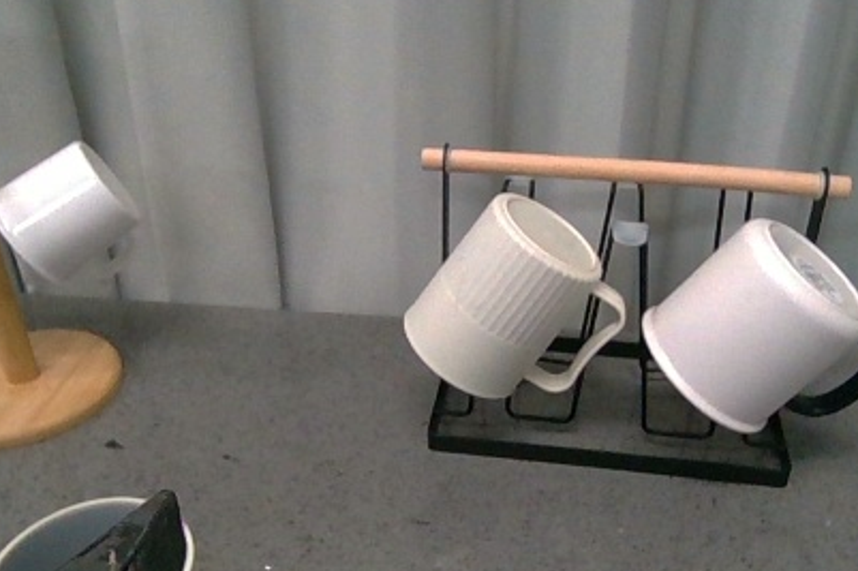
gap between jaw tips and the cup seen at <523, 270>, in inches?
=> 14.2
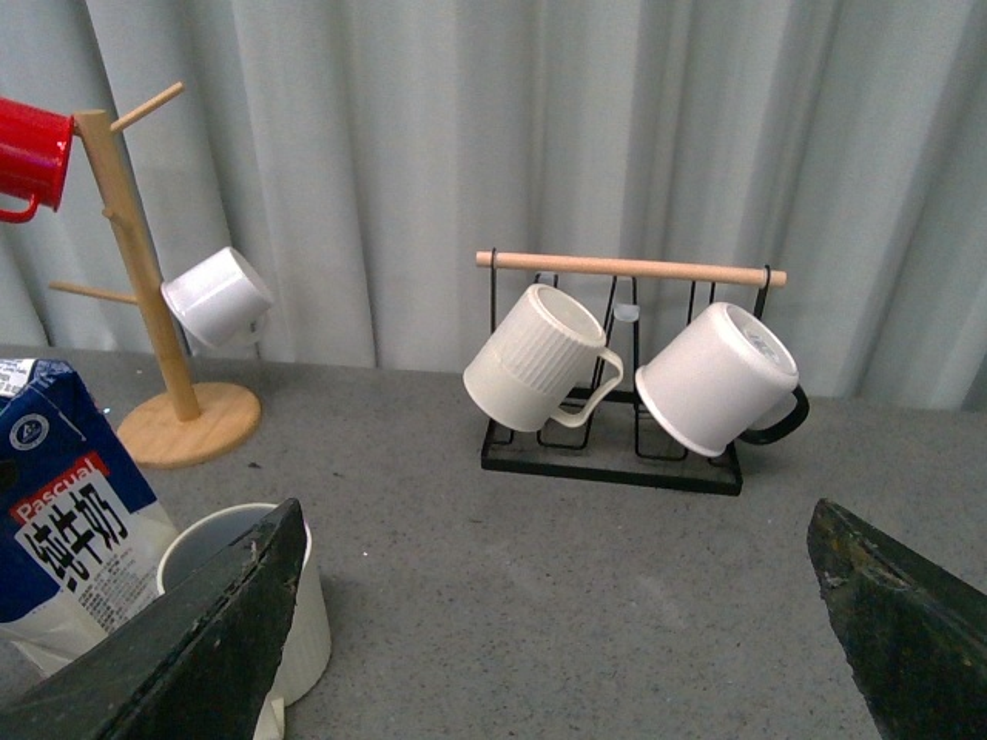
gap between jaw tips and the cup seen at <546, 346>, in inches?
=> 14.2
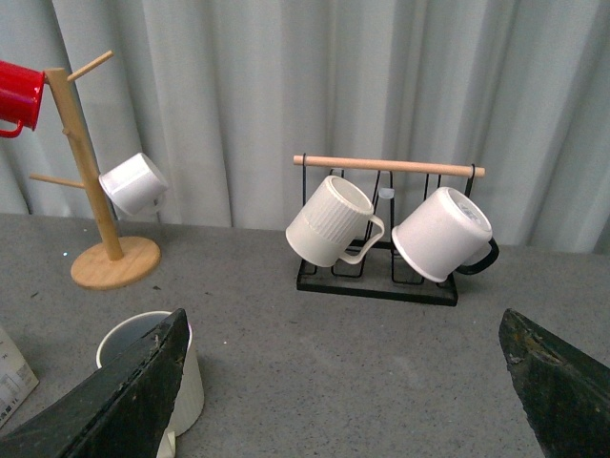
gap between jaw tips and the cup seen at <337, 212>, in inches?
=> 14.2
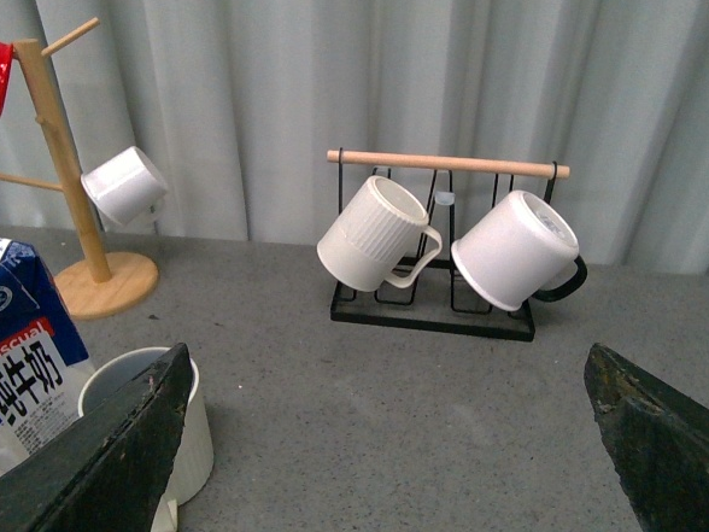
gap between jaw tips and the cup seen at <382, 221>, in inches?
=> 14.2
